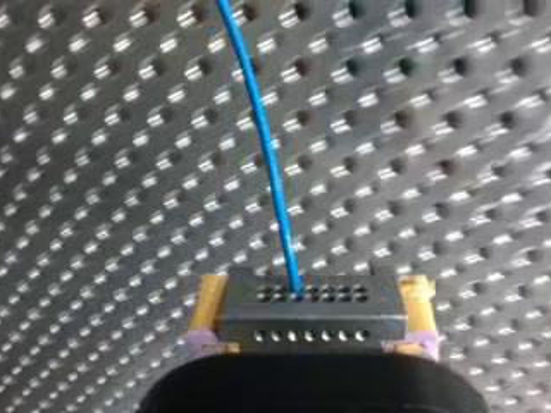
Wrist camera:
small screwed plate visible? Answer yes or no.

no

